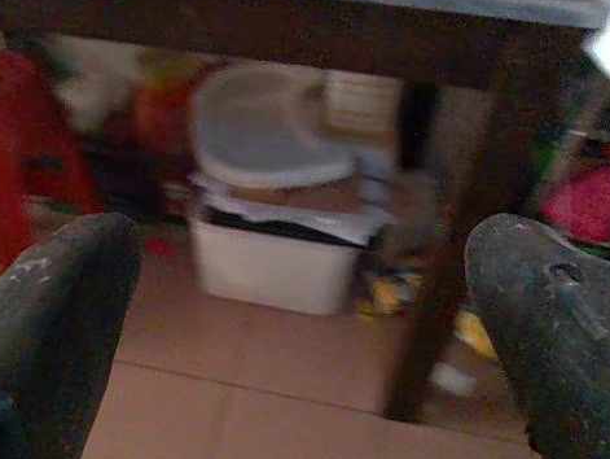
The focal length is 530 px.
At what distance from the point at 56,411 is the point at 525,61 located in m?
0.518

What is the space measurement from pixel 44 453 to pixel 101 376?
0.017 metres

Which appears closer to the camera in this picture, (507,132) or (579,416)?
(579,416)

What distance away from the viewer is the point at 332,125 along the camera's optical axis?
105.3cm

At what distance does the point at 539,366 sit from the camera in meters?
0.077

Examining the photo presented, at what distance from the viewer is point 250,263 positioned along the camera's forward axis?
0.962 m

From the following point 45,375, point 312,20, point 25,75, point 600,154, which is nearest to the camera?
point 45,375

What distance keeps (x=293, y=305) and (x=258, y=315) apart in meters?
0.073

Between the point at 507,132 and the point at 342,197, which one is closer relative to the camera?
the point at 507,132

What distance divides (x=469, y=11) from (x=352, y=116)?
0.577 metres

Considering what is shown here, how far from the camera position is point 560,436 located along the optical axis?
7.3 centimetres

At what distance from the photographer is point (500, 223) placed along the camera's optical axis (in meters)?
0.099

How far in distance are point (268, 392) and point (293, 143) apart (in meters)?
0.452

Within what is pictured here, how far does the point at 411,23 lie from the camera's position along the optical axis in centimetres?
48.4

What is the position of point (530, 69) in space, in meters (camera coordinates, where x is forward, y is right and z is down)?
(0.495, 0.209, -0.149)

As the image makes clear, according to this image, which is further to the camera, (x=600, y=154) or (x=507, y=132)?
(x=600, y=154)

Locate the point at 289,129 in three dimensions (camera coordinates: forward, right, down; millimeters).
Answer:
(1031, -32, -198)

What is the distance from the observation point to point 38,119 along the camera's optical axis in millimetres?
823

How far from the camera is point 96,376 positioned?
7.5 centimetres

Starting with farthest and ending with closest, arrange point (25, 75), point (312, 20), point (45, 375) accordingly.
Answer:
point (25, 75) > point (312, 20) > point (45, 375)

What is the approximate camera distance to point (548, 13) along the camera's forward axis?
460 millimetres

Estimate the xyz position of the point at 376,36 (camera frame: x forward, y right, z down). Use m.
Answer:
(0.497, 0.067, -0.182)
